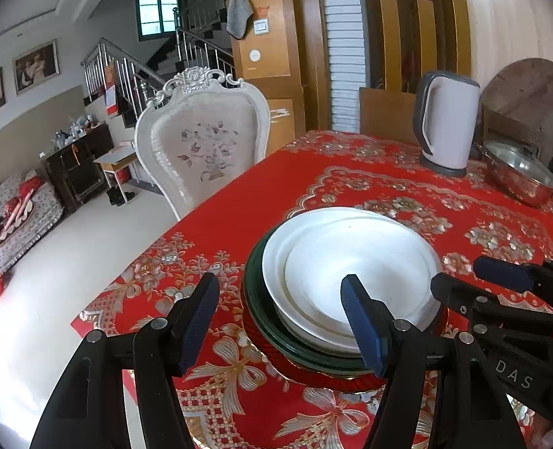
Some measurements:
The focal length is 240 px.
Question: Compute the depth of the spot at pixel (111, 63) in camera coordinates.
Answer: Close to 175.1cm.

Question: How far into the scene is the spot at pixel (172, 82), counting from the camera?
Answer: The camera is 62.1cm from the spot at pixel (172, 82).

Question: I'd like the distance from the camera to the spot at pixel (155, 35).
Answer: It's roughly 290.6cm from the lens.

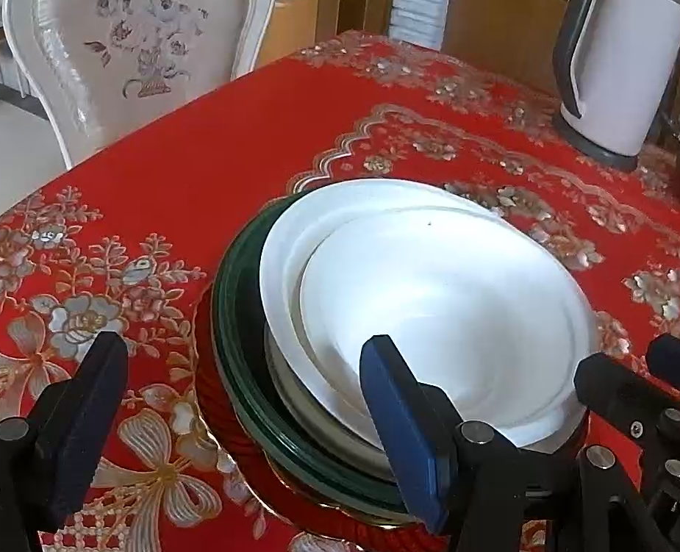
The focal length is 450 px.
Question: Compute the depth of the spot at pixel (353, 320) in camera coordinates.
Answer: Close to 20.9cm.

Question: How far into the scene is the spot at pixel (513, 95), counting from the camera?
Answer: The camera is 61.5cm from the spot at pixel (513, 95).

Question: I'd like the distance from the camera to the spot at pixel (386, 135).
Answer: It's roughly 45.1cm from the lens.

